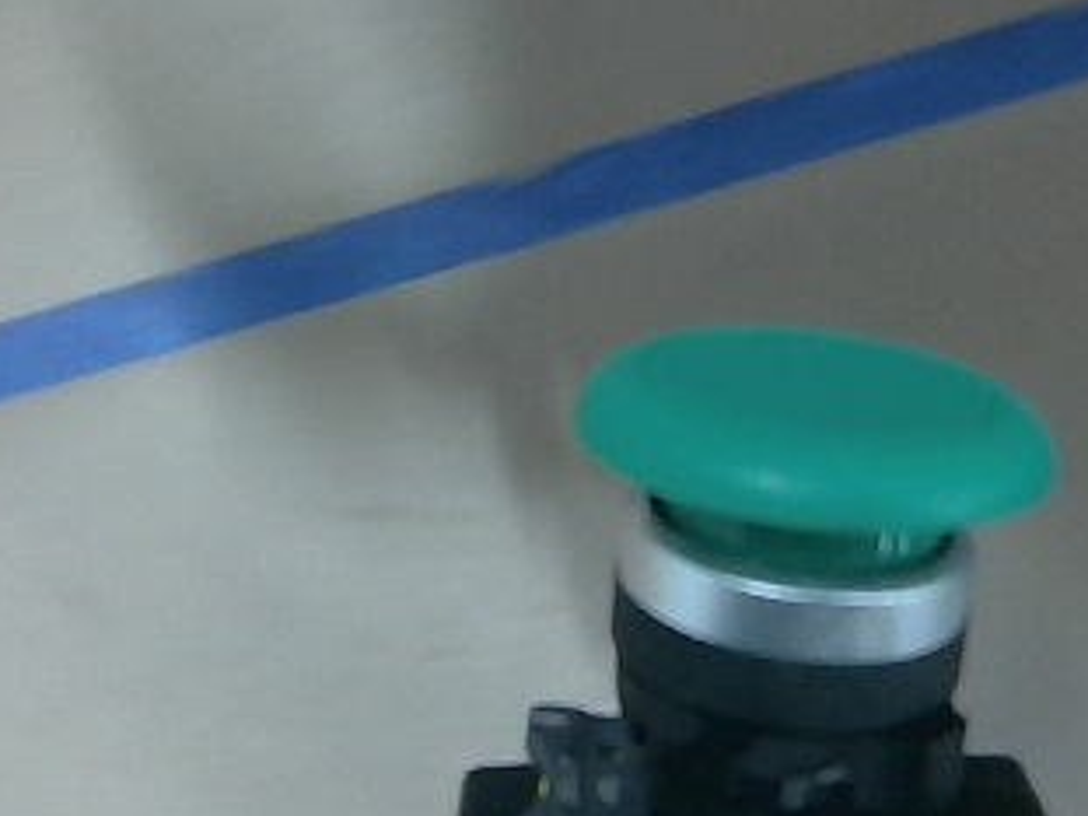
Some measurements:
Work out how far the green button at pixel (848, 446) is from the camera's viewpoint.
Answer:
The camera is 12 centimetres from the green button at pixel (848, 446).
